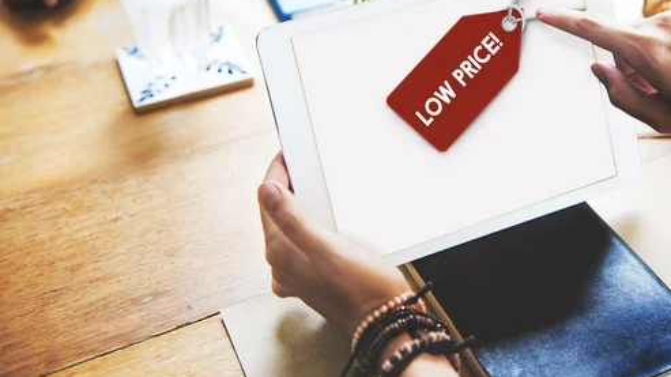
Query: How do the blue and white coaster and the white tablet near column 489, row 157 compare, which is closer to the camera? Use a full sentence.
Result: Between the blue and white coaster and the white tablet near column 489, row 157, the one closer to the camera is the white tablet.
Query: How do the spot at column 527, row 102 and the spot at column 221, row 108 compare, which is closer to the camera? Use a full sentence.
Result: Between the spot at column 527, row 102 and the spot at column 221, row 108, the one closer to the camera is the spot at column 527, row 102.
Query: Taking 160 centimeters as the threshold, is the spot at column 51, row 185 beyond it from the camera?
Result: no
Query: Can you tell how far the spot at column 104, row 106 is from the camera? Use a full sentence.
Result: Seen from the camera, the spot at column 104, row 106 lies at a depth of 89.6 centimeters.
